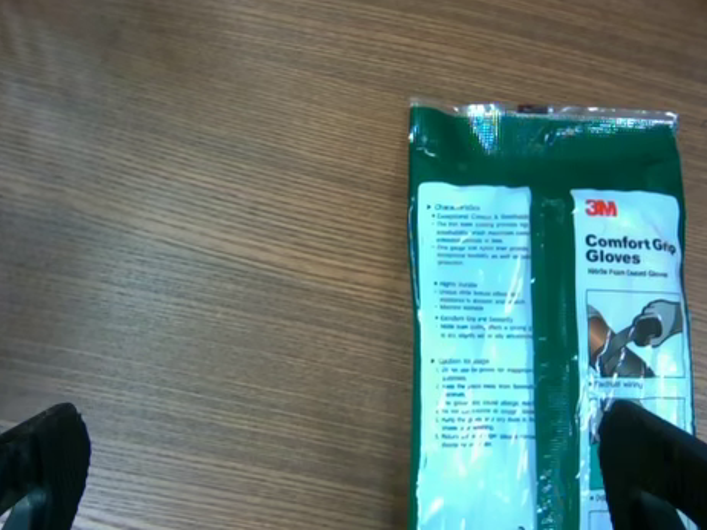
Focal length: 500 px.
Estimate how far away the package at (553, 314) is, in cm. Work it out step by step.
True span ≈ 13.0 cm
Endpoints: (413, 314), (689, 314)
Apparent span = 689 - 413 = 276 px
Depth = focal length * true span / apparent span = 500 * 13.0 / 276 = 23.6 cm
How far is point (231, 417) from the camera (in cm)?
22.4
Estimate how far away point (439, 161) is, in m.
0.24
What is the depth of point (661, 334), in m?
0.23
